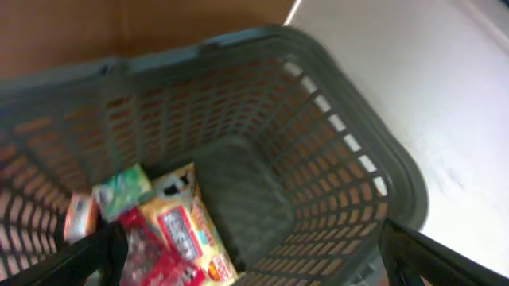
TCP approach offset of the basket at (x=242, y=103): 36.3 centimeters
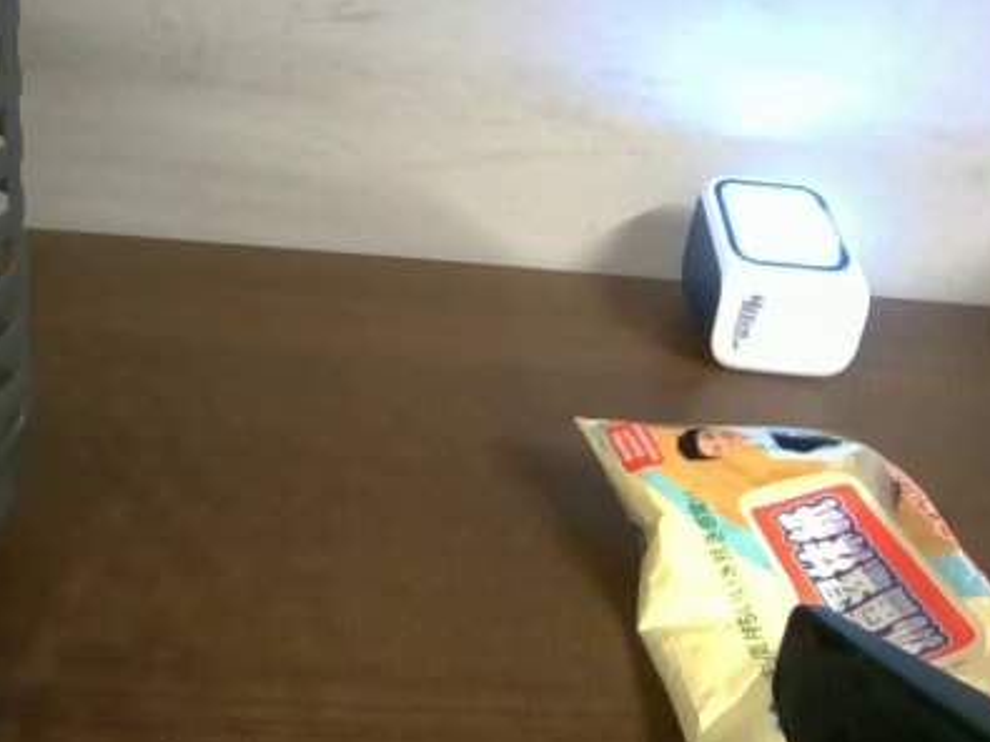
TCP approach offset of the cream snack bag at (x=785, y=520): 18.4 centimeters
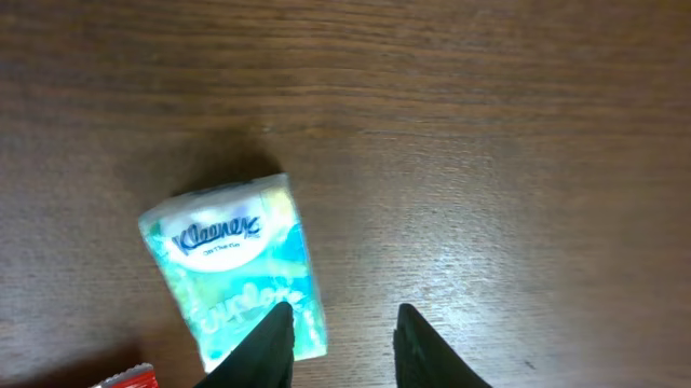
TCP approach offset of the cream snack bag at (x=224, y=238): 3.1 centimeters
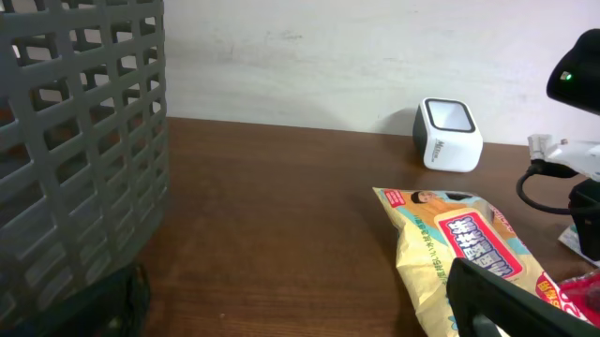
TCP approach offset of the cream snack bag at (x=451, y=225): 18.4 centimeters
